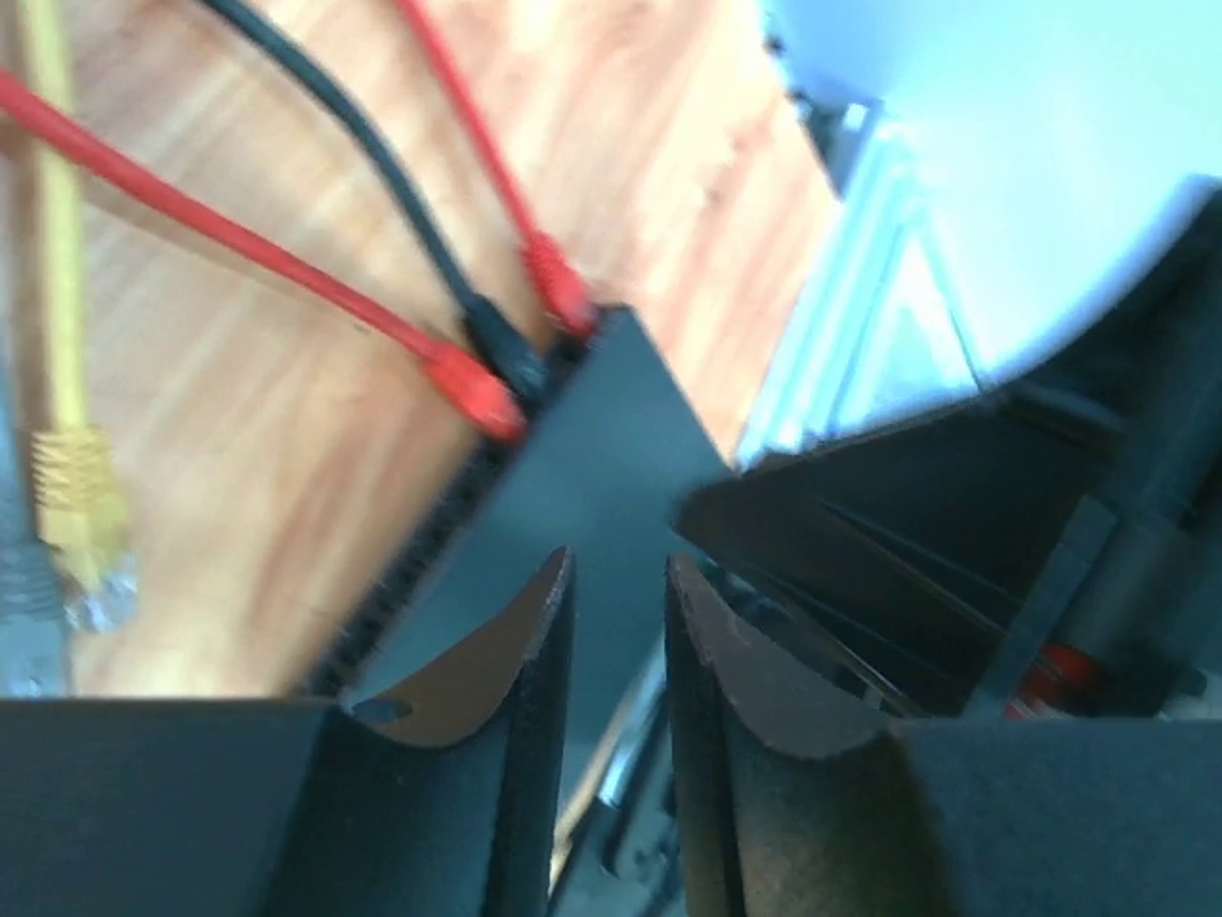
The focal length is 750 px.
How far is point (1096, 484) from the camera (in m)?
0.123
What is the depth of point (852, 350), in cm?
41.2
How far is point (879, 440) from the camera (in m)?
0.149
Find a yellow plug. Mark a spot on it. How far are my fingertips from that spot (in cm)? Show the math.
Where the fingertips would meet: at (618, 566), depth ≈ 14.9 cm
Yellow plug: at (79, 497), depth ≈ 15.2 cm
Ahead = object depth - fingertip depth = 15.2 - 14.9 = 0.3 cm
Right of the fingertips ≈ -11.2 cm
Down from the fingertips ≈ -1.3 cm
Straight-line distance = sqrt(ahead^2 + right^2 + down^2) = sqrt(0.3^2 + (-11.2)^2 + (-1.3)^2) = 11.3 cm
